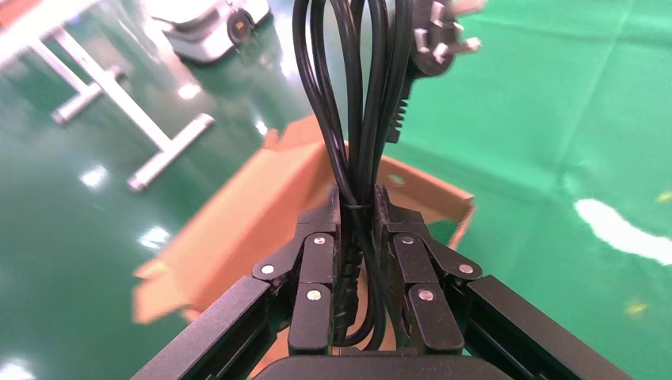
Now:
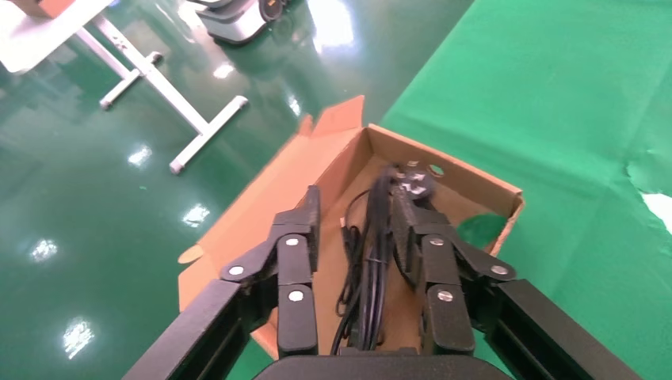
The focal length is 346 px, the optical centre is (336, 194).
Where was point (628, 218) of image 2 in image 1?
[564, 221]
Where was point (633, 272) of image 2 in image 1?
[570, 269]
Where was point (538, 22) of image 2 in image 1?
[483, 50]
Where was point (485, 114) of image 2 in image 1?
[439, 130]
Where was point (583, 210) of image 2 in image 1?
[527, 215]
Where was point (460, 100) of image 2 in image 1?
[416, 117]
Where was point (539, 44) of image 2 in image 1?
[485, 69]
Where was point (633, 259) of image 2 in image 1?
[570, 257]
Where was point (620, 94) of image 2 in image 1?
[554, 114]
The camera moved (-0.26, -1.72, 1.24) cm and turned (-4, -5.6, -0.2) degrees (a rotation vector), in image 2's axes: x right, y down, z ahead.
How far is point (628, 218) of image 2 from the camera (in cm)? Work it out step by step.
Same point in image 1: (564, 221)
Lens distortion: small
Corrected for the turn = (564, 221) rotated by (4, 5.6, 0.2) degrees = (615, 199)
Disparity in y = 199 - 218 = -19 px
Pixels from centre = 199 - 194 = 5 px
Depth = (focal length * move down - pixels from centre * move ahead) / disparity = (346 * (-1.72) - 5 * 1.24) / (-19) = (-595.12 - 6.2) / (-19) = -601.32 / (-19) = 31.6 cm
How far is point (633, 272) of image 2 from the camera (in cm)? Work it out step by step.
Same point in image 1: (570, 269)
Lens distortion: small
Corrected for the turn = (570, 269) rotated by (4, 5.6, 0.2) degrees = (619, 250)
Disparity in y = 250 - 272 = -22 px
Pixels from centre = 250 - 194 = 56 px
Depth = (focal length * move down - pixels from centre * move ahead) / disparity = (346 * (-1.72) - 56 * 1.24) / (-22) = (-595.12 - 69.44) / (-22) = -664.56 / (-22) = 30.2 cm
